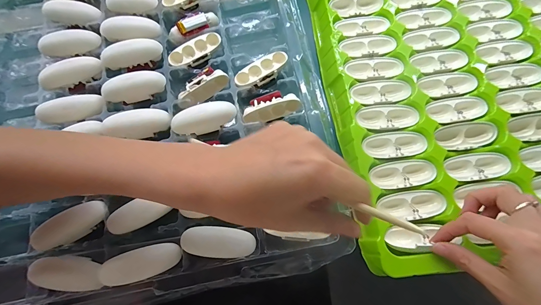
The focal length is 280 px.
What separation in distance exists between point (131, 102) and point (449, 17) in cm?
39.2

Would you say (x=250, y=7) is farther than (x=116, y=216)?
Yes

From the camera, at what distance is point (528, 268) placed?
187mm

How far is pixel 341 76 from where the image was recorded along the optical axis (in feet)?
1.002

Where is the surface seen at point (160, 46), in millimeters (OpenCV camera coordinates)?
(-128, -124, 322)

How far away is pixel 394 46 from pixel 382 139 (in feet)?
0.392

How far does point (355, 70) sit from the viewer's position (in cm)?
32.1

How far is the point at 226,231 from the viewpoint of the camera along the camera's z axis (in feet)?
0.841

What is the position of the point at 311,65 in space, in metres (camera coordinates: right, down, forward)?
(0.049, -0.104, 0.328)

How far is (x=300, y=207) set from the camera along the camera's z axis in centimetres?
16.7

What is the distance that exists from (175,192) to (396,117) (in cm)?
25.1

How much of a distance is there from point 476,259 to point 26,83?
515 millimetres

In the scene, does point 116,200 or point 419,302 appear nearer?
point 116,200

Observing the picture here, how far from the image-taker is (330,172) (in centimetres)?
15.6

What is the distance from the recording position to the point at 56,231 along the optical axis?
252 millimetres

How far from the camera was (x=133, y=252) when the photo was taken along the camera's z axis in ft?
0.812

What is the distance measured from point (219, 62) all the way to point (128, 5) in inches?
5.35

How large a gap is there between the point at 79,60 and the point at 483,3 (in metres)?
0.485

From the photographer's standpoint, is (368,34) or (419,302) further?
(419,302)

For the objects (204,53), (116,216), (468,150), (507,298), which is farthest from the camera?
(204,53)

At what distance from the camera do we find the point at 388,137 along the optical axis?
28.9 cm

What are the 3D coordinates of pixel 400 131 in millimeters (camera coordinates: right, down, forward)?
(138, -23, 292)

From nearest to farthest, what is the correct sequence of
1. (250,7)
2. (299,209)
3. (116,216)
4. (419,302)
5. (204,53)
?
1. (299,209)
2. (116,216)
3. (204,53)
4. (250,7)
5. (419,302)
